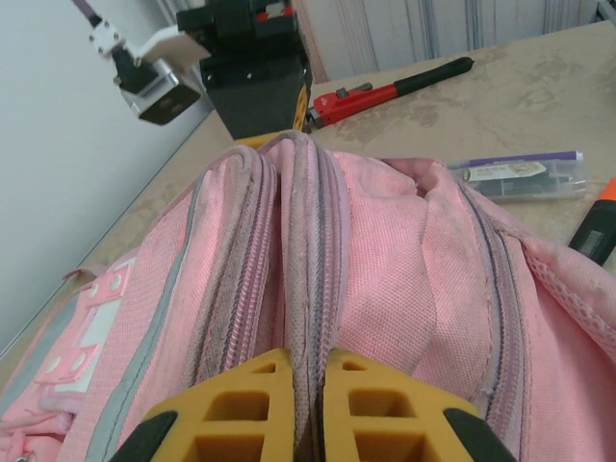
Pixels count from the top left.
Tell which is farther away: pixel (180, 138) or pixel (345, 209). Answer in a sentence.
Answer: Pixel (180, 138) sits farther back.
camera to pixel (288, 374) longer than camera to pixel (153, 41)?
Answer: no
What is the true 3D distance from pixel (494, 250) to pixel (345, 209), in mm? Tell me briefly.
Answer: Roughly 60 millimetres.
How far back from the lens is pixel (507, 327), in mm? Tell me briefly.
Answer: About 117 millimetres from the camera.
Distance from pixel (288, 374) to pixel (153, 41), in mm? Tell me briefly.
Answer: Around 234 millimetres, point to point.
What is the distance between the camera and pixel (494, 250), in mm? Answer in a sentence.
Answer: I'd say 134 millimetres.
